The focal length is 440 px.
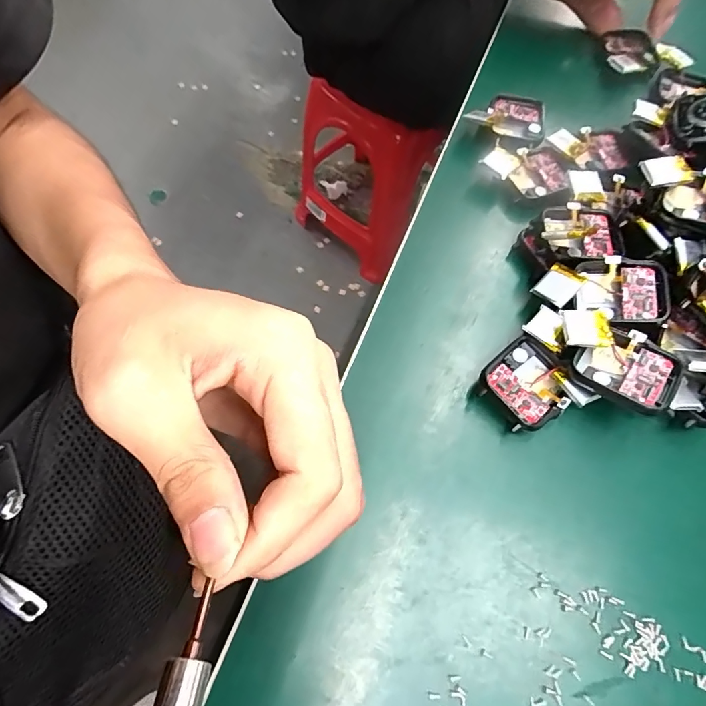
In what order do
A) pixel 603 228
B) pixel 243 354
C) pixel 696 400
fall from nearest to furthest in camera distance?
pixel 243 354 → pixel 696 400 → pixel 603 228

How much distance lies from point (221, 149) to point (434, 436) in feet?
4.32

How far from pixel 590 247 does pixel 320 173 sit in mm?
1125

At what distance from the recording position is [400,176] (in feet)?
2.78

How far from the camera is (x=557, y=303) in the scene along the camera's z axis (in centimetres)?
22.5

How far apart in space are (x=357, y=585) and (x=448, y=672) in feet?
0.15

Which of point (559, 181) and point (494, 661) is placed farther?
point (559, 181)

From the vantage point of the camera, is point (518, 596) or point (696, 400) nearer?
point (518, 596)

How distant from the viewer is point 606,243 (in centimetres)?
24.3

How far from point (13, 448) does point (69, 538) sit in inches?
2.22

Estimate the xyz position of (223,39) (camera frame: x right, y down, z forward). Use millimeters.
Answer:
(-435, -1050, 1463)

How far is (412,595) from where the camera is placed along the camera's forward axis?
0.18 metres

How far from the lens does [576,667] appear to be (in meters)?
0.17

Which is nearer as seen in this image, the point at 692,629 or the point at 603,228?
the point at 692,629

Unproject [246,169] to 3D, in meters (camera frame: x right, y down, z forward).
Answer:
(-0.302, -0.522, 1.239)

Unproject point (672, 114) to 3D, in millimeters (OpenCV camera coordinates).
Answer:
(202, -150, 275)

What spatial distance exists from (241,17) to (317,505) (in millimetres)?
1777

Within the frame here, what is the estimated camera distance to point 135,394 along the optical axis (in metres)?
0.12

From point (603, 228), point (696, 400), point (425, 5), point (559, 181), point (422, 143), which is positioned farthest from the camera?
point (422, 143)

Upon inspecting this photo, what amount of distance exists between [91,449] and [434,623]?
0.651 ft

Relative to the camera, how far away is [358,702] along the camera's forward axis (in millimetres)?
165

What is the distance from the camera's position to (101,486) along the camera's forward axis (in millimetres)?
244

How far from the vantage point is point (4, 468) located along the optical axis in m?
0.23
